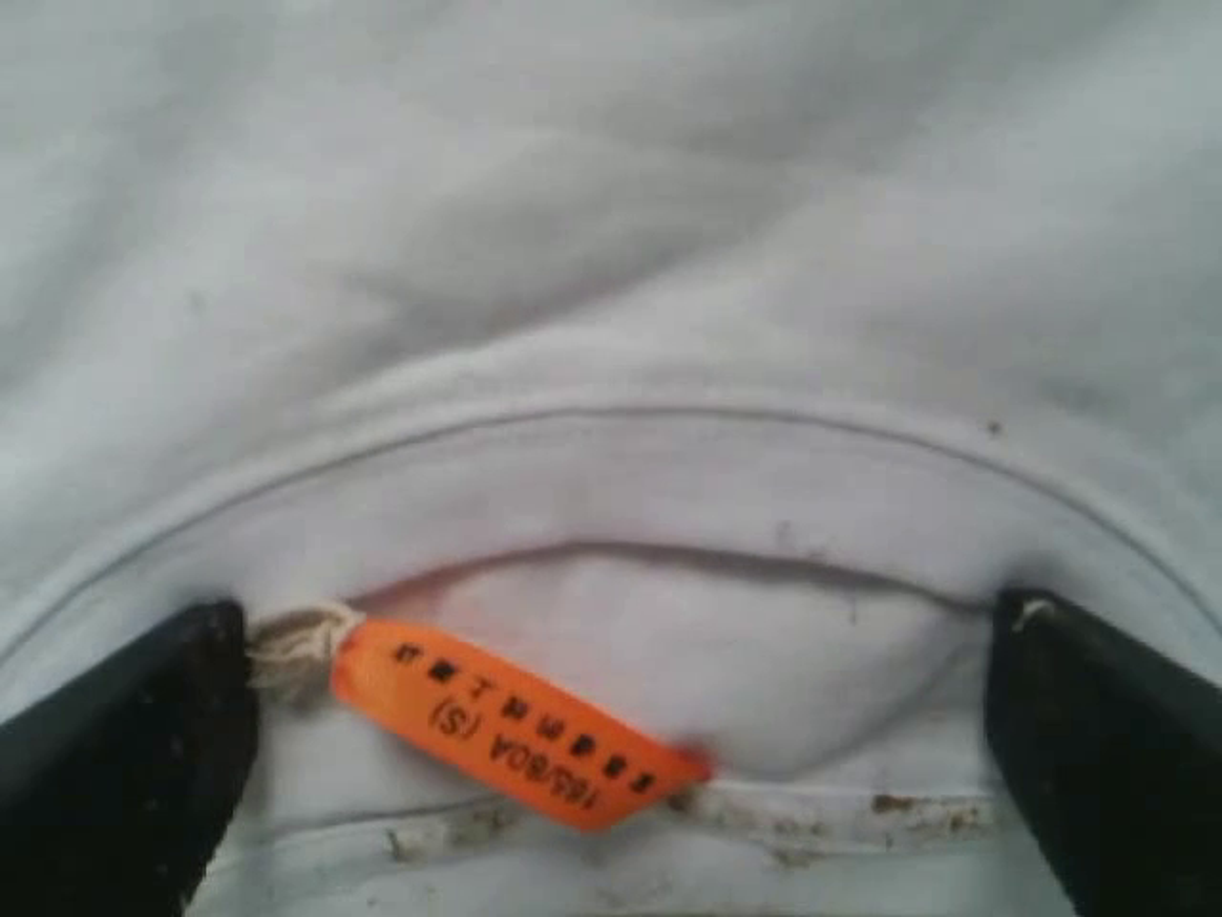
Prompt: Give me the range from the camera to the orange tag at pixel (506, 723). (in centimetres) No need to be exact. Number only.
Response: 11

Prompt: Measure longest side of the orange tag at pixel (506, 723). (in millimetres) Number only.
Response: 45

